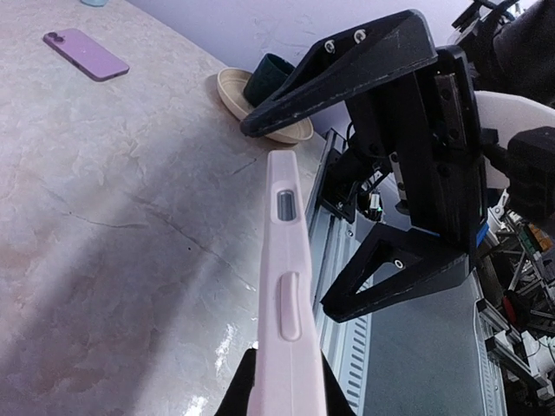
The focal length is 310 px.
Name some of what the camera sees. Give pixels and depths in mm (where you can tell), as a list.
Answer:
- pink lighter (284, 286): 72 mm
- beige bowl (235, 94)
- dark cup (265, 76): 487 mm
- purple phone (86, 54): 337 mm

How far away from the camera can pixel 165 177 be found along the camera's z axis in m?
0.31

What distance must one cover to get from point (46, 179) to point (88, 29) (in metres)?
0.35

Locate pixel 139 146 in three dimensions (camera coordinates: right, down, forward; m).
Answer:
(-0.153, -0.068, 0.308)

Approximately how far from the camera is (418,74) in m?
0.12

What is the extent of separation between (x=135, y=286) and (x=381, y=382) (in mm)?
276

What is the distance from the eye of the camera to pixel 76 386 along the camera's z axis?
0.14 meters

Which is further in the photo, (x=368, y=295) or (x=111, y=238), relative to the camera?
(x=111, y=238)

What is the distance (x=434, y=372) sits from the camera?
0.36 meters

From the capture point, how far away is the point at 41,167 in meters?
0.22

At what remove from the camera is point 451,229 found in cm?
14.2

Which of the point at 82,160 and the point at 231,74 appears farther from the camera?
the point at 231,74

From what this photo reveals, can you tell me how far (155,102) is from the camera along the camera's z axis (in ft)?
1.23

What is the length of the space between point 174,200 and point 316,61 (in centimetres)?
21.7

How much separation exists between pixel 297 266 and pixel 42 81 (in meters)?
0.39

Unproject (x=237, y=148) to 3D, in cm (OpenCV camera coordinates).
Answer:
(-5.7, -8.3, 41.7)

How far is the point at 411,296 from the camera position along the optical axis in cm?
13.7

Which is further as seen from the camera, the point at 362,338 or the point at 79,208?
the point at 362,338
